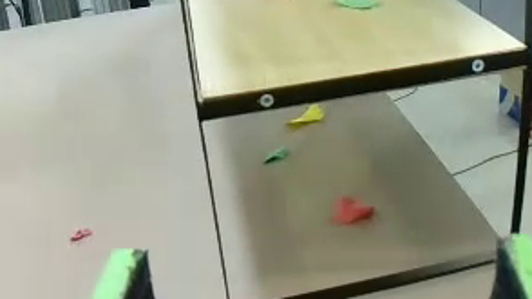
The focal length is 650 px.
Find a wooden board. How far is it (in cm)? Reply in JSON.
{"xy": [294, 46], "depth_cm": 42.2}
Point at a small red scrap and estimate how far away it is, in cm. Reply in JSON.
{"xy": [350, 209], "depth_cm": 51.9}
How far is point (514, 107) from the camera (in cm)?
235.0
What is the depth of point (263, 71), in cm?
38.7
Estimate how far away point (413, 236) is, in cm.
47.8
